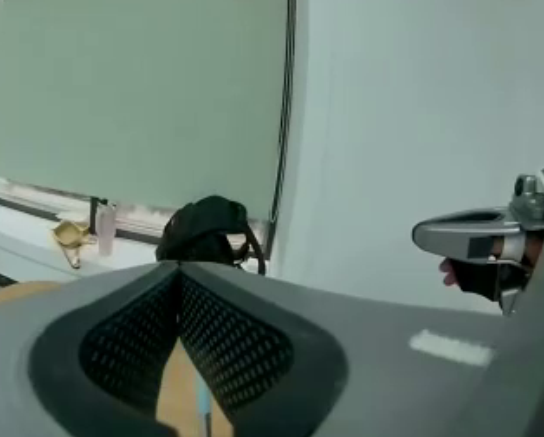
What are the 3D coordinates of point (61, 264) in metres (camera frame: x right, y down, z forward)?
(-0.941, 0.284, 1.001)

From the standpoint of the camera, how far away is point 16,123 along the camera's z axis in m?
0.904

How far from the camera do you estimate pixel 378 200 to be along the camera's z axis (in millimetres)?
1110

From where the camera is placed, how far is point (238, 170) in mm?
1195

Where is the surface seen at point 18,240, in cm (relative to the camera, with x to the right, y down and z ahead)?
(-120.4, 20.5, 93.3)

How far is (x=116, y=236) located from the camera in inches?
50.08

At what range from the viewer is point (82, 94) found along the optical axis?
934mm

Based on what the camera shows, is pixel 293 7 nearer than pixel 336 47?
No

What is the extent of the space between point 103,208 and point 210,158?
1.784 ft

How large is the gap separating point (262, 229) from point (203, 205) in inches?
14.29

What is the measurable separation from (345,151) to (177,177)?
28.74 inches

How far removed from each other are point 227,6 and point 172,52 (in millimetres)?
347

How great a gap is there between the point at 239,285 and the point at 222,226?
92.0 cm

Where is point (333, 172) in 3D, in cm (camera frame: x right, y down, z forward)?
(23.8, -16.7, 104.4)

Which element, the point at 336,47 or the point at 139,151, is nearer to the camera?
the point at 336,47

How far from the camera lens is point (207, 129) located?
1.107 metres

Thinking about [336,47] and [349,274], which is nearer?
[336,47]

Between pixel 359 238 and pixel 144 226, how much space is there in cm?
105.2

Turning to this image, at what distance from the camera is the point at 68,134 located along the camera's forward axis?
0.988 m

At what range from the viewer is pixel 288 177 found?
3.791 feet

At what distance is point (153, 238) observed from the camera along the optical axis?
1306mm
